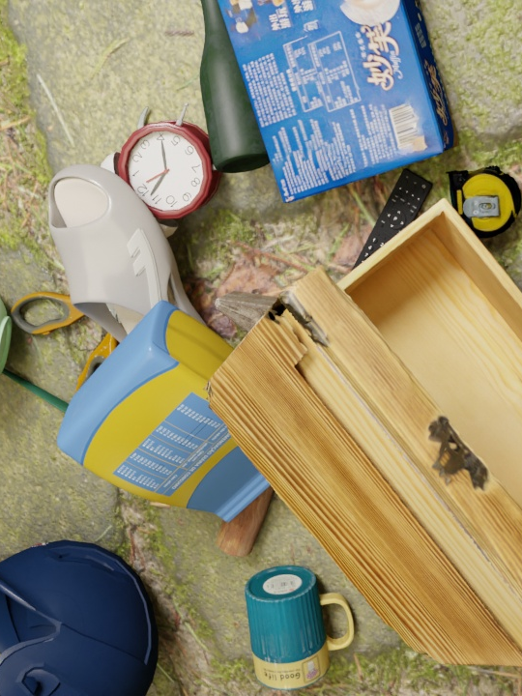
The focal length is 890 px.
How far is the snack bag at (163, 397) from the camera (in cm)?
85.9
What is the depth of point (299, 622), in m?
0.92
